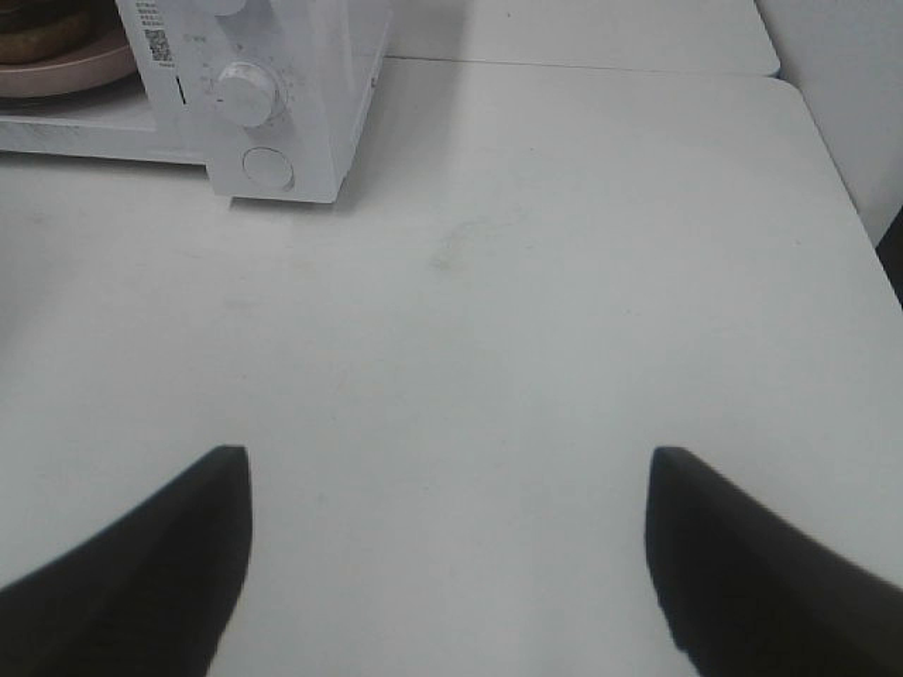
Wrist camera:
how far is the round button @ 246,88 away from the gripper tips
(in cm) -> 38.3 cm
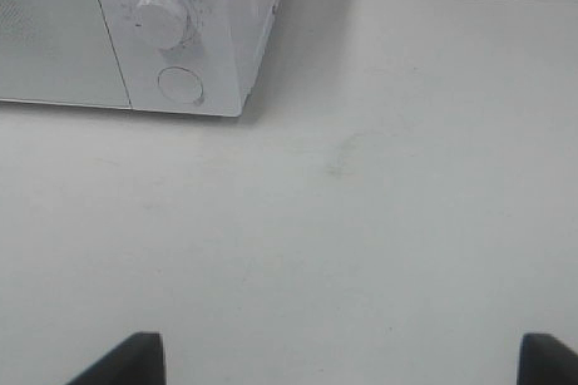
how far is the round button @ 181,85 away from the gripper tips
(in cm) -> 42.7 cm
